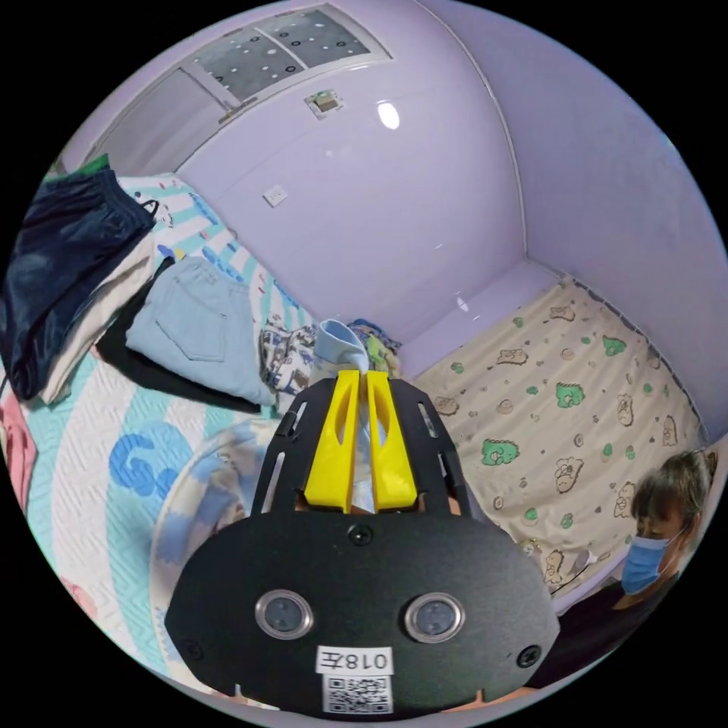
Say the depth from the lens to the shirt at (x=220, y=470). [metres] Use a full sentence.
From the lens, the shirt at (x=220, y=470) is about 0.33 meters away.
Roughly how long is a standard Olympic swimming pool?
A standard Olympic swimming pool is 50 metres long.
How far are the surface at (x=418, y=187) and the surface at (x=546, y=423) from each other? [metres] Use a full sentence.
The actual distance between the surface at (x=418, y=187) and the surface at (x=546, y=423) is close to 2.09 meters.
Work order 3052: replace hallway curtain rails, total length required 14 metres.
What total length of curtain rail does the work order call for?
The work order calls for 14 metres of curtain rail.
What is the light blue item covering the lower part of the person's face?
A face mask
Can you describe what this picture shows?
A fisheye view shows a black gripper with yellow fingers over a bed with clothes on it, in a room with pale purple walls and a masked person at the lower right.
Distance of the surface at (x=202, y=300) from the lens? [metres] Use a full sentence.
Seen from the camera, the surface at (x=202, y=300) lies at a depth of 0.44 meters.
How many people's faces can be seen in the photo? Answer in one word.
One
